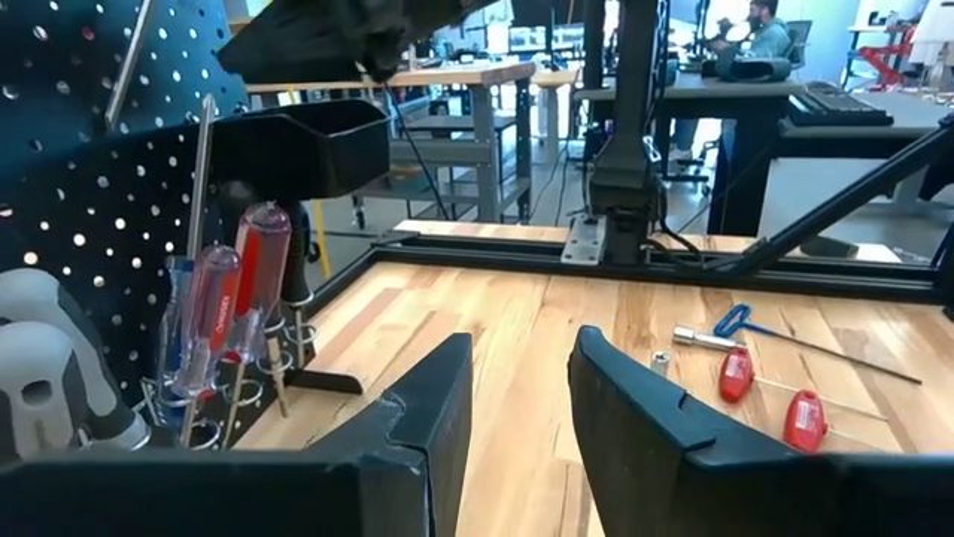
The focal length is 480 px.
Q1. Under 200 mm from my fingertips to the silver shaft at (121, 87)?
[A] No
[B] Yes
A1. A

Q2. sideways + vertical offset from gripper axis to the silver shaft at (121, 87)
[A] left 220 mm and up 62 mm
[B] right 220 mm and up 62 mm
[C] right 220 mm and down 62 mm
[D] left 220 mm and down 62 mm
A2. A

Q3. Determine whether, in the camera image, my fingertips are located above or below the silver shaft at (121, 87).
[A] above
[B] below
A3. B

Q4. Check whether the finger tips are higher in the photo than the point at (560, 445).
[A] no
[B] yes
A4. B

